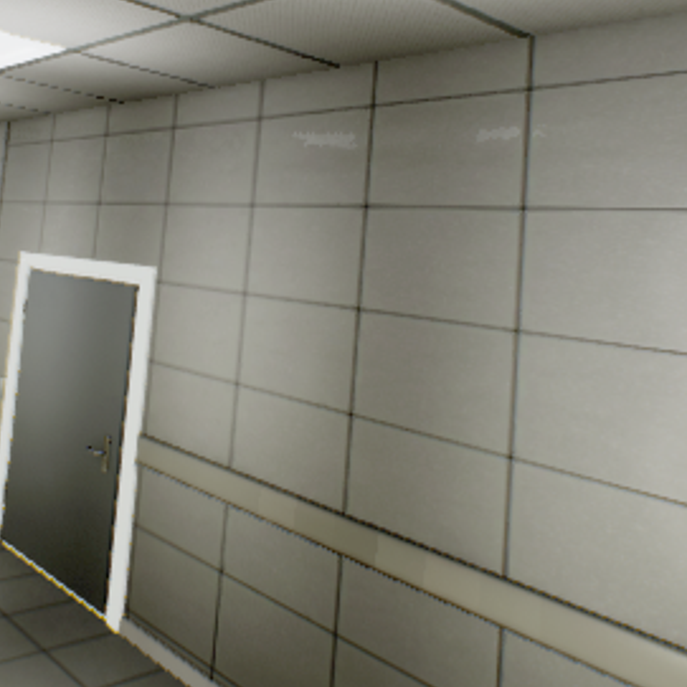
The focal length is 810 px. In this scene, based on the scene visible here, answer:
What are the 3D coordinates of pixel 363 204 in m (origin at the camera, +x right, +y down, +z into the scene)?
(0.09, -0.68, 3.89)

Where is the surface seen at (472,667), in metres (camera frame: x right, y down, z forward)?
(0.46, 1.21, 3.60)

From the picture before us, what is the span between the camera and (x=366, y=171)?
3877mm

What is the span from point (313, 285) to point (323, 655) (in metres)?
1.69

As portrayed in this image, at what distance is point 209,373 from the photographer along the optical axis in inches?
184

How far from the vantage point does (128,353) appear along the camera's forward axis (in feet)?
17.0

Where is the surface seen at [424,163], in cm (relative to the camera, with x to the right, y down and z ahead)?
(36, -82, 366)

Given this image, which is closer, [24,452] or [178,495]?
[178,495]

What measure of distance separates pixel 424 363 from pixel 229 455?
54.8 inches

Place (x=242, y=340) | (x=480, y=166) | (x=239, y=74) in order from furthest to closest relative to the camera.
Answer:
(x=242, y=340) → (x=239, y=74) → (x=480, y=166)

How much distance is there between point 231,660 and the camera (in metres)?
4.55

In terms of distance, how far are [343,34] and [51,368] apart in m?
3.62

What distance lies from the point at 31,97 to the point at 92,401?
2.14 m

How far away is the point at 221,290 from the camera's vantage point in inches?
181

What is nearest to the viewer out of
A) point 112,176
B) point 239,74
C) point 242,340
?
point 239,74

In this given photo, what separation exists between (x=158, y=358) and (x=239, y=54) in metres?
2.04

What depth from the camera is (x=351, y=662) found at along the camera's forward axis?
4021 mm

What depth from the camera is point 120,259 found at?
5.29 m

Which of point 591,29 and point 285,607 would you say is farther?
point 285,607

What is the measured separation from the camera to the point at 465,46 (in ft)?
11.3

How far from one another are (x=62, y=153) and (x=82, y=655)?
337 cm

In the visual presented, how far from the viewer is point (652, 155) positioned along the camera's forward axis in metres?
3.02

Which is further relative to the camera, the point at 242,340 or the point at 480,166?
the point at 242,340
